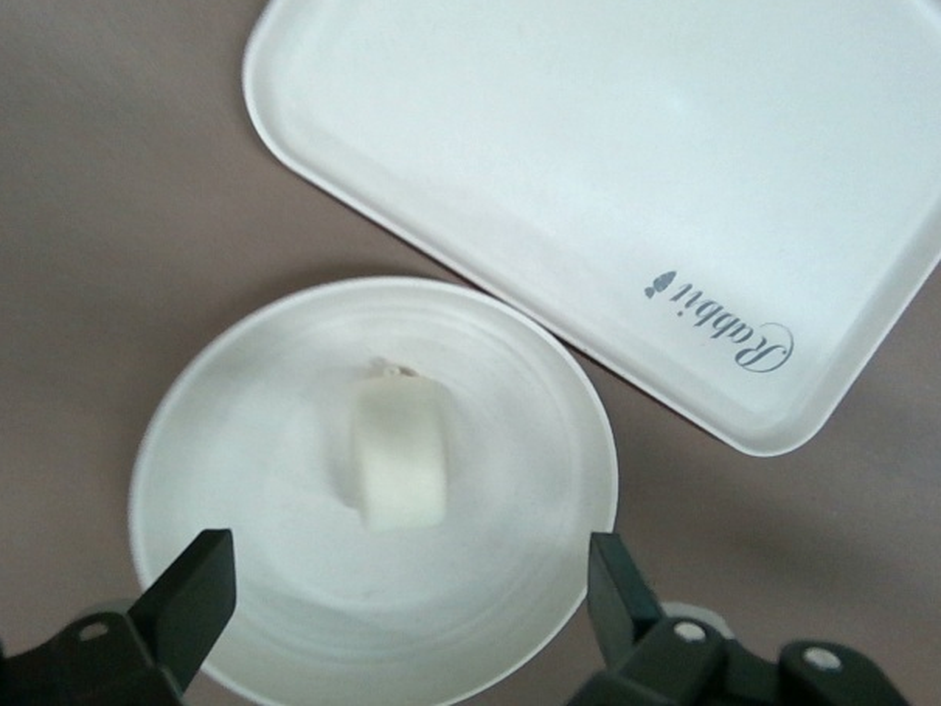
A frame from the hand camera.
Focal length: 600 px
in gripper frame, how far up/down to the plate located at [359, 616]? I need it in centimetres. down by 7.9 cm
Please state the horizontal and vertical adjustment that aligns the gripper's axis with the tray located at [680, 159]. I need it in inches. right by 4.4 in, then up by 5.2 in
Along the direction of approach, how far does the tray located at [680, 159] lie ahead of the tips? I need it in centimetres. 10.9 cm
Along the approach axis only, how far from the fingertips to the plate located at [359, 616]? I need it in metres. 0.113 m
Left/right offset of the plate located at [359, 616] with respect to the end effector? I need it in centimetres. left by 3.2 cm
